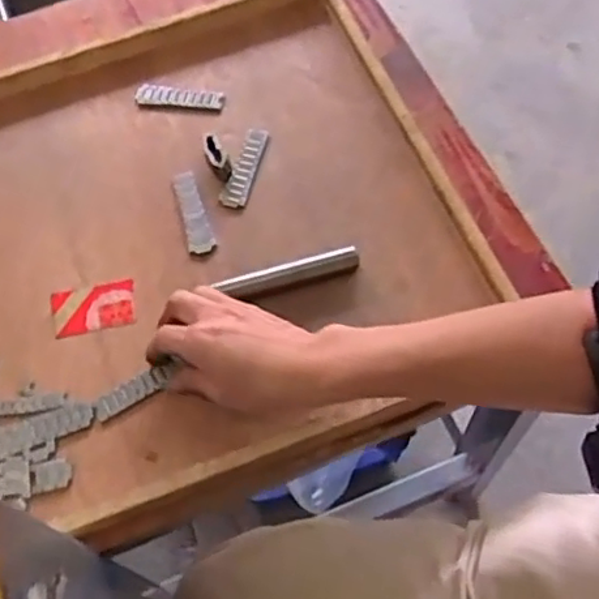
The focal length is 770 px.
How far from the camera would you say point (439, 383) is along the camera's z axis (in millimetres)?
450

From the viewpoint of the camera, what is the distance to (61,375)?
544 millimetres

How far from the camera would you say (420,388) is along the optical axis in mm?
455

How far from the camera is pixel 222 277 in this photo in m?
0.568

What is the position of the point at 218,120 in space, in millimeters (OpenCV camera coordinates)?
(-67, -148, 638)

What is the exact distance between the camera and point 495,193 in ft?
1.999

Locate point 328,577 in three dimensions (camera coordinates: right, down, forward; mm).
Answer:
(20, 195, 546)

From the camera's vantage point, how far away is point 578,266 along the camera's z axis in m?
1.112

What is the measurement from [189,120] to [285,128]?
0.080 metres

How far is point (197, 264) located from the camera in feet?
1.896

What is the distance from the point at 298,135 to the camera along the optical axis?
63.4 centimetres

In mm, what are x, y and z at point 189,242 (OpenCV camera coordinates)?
(-84, -44, 587)

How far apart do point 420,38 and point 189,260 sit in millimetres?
927

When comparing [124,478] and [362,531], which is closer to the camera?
[124,478]

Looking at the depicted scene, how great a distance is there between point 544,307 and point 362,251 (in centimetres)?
17.1

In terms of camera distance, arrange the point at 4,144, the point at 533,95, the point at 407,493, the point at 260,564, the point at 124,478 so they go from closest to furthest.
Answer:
the point at 124,478 → the point at 260,564 → the point at 4,144 → the point at 407,493 → the point at 533,95

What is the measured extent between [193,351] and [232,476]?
0.092m

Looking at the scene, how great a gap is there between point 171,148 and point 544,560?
409mm

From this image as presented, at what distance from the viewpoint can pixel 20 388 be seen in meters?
0.541

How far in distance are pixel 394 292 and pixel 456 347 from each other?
0.130 metres

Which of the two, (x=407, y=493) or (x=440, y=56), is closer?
(x=407, y=493)

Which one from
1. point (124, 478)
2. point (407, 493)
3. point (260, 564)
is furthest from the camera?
point (407, 493)

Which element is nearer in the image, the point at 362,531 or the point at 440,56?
the point at 362,531
